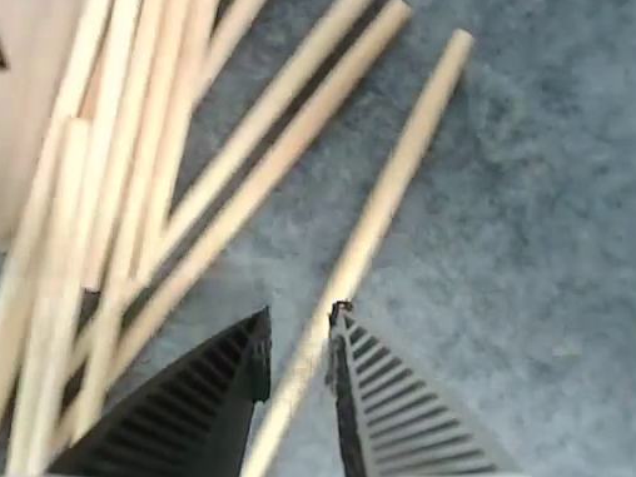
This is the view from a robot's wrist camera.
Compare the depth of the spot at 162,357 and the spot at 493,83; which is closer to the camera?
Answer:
the spot at 493,83
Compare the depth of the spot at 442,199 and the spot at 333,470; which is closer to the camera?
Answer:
the spot at 442,199
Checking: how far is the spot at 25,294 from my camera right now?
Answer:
around 5.9 inches
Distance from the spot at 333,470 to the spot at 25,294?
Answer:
around 4.0 inches
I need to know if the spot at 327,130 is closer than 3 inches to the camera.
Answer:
no
